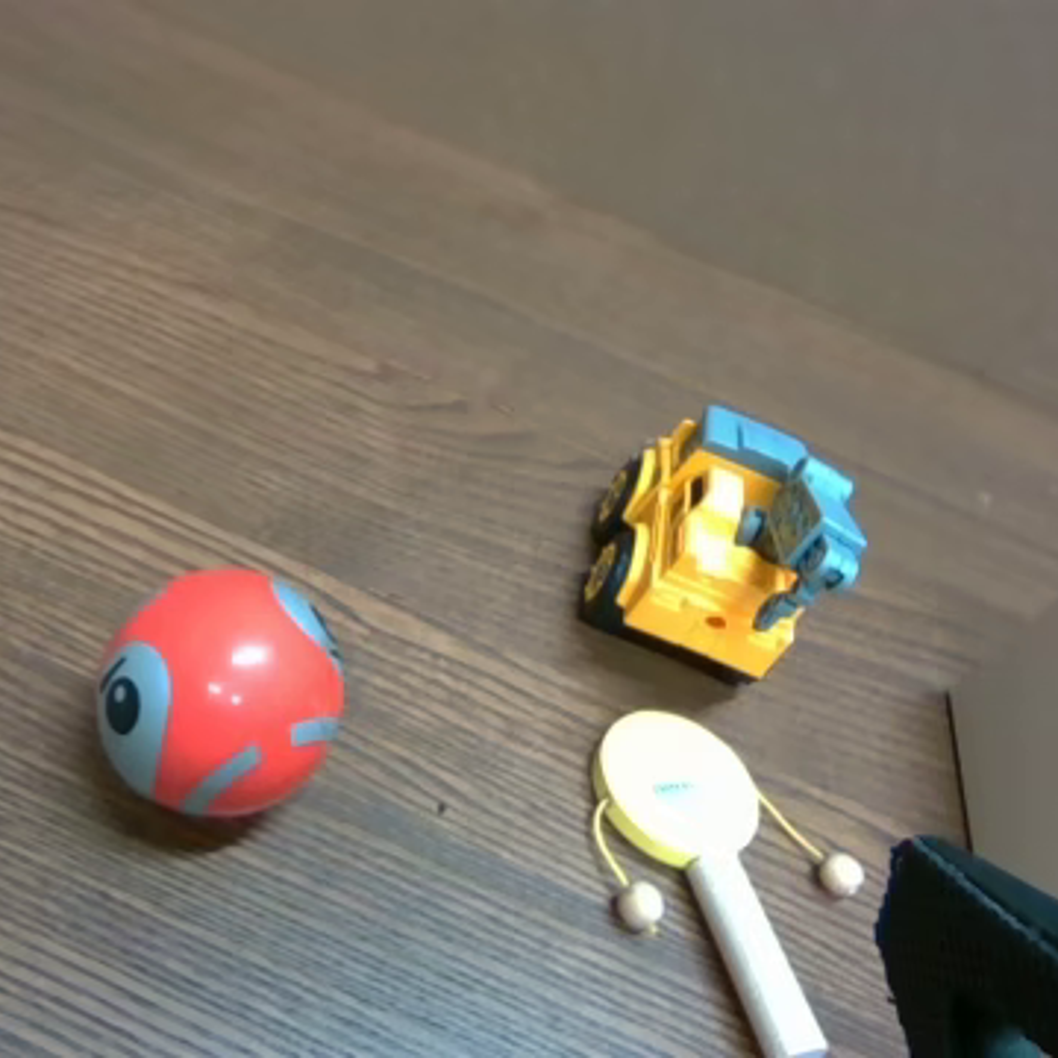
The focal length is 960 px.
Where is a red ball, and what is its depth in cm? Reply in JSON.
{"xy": [221, 674], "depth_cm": 20.7}
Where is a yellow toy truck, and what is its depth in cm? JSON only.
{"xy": [724, 530], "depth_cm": 29.5}
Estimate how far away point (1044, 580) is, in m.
0.444
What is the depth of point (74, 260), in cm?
38.5
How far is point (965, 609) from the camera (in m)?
0.407
